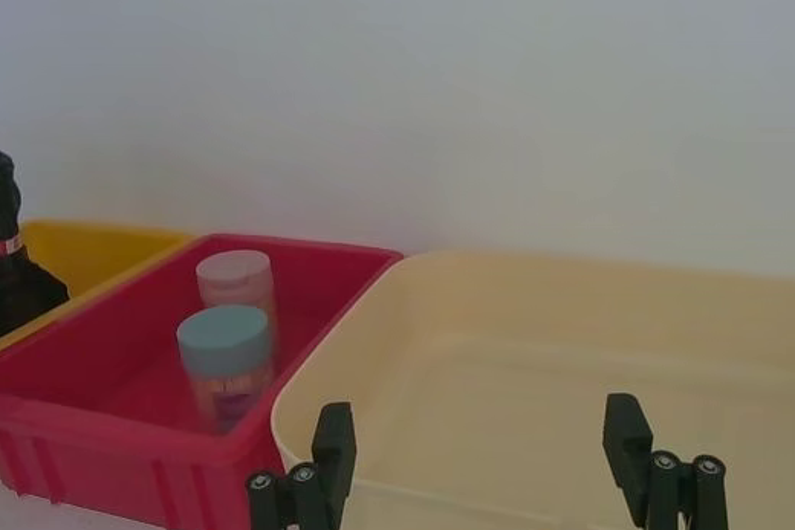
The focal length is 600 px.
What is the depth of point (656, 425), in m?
0.379
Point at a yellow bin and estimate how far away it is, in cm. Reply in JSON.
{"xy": [90, 254], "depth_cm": 52.7}
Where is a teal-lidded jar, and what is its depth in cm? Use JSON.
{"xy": [223, 341], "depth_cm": 32.4}
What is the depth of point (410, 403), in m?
0.408
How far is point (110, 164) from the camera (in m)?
0.519
